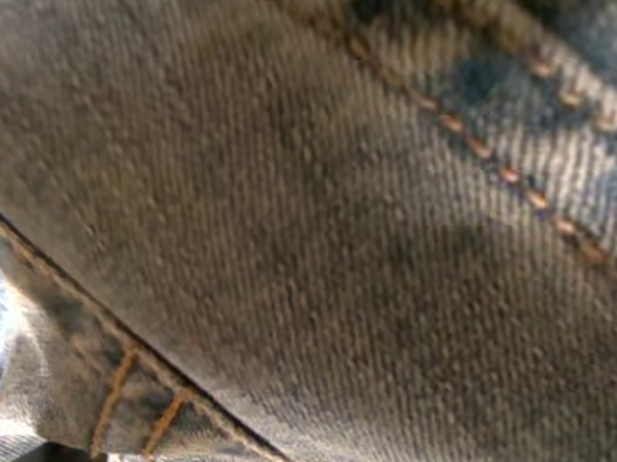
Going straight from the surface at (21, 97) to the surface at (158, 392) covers 3.8 centimetres.
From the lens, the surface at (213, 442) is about 7.2 centimetres away.
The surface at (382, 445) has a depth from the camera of 6.2 centimetres.
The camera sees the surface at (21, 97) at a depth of 5.8 centimetres.
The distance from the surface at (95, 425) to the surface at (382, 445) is 4.1 centimetres.
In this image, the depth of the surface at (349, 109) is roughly 4.9 centimetres.
